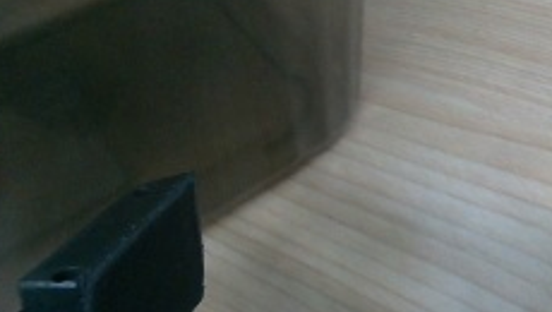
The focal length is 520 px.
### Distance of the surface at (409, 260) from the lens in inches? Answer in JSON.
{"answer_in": 5.1}

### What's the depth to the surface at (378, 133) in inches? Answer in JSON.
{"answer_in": 6.1}

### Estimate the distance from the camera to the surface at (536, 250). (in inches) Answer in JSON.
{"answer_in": 4.8}

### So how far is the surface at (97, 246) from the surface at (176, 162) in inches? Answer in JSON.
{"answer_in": 3.7}

